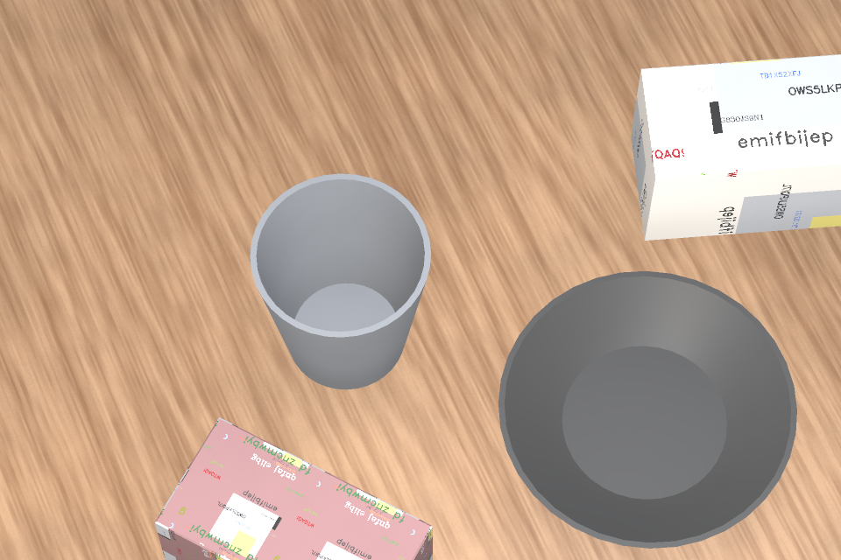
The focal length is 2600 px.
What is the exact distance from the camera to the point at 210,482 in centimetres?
122.8

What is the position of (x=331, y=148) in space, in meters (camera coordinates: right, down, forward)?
(-0.047, -0.070, 1.384)

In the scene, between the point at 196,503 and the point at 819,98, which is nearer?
the point at 196,503

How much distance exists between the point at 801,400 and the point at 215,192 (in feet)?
1.062

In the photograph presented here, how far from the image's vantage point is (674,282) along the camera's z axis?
1325mm

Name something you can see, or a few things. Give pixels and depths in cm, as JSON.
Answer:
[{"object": "plate", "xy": [647, 409], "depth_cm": 131.7}]

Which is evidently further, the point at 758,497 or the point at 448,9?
the point at 448,9

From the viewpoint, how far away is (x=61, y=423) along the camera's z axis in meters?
1.320

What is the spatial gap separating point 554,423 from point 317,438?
0.394ft

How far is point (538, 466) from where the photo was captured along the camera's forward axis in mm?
1291

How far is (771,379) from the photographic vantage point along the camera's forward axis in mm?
1307

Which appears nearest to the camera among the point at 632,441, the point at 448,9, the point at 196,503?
the point at 196,503

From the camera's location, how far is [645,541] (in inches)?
49.89

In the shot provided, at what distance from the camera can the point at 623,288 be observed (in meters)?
1.327

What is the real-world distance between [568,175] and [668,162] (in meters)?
0.092

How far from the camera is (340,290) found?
1.345 metres

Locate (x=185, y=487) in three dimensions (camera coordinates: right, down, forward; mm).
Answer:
(-111, 98, 1227)

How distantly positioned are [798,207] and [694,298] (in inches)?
2.90
